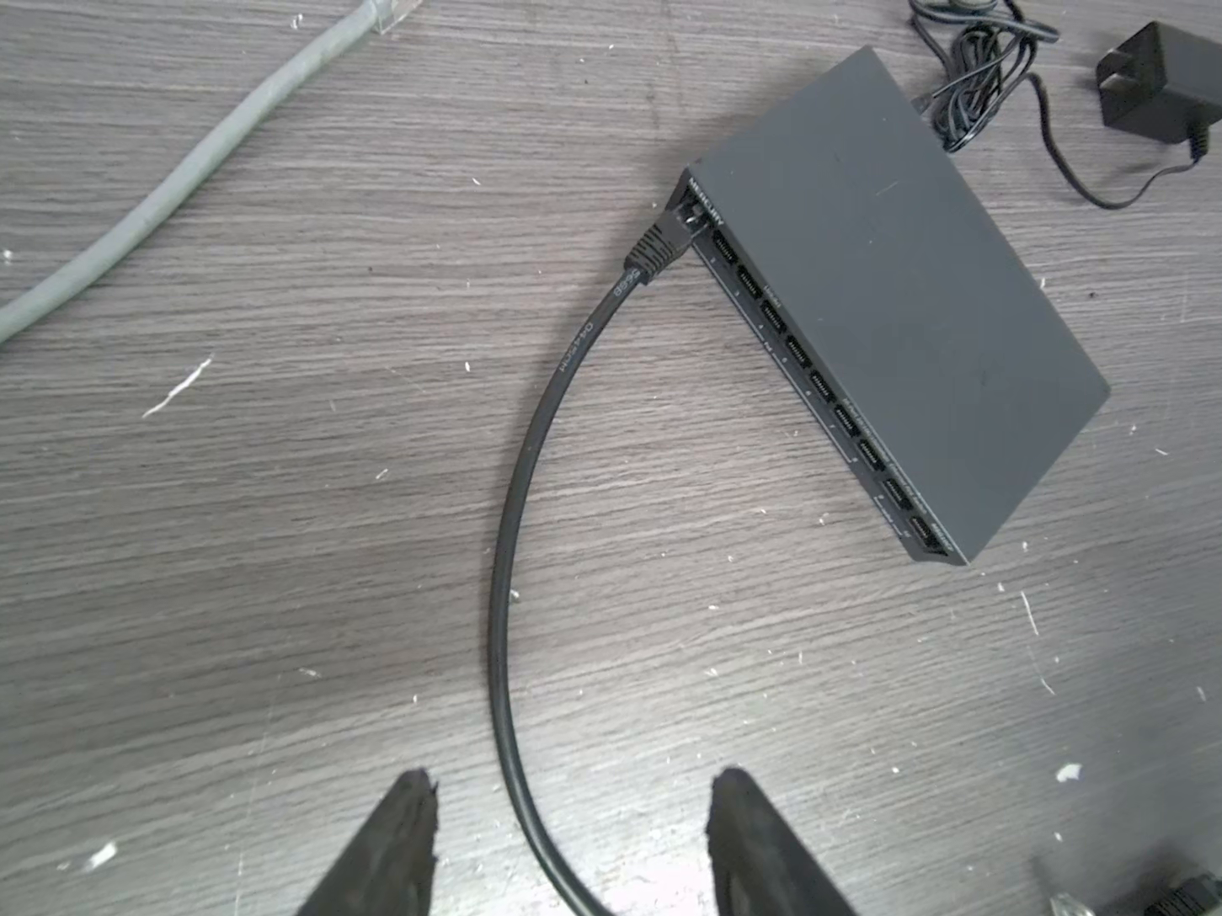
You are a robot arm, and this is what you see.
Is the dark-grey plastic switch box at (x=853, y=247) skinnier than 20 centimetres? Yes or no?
yes
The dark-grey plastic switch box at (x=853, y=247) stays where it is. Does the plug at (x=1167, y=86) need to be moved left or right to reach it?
left
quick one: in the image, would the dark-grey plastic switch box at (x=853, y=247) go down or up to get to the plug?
up
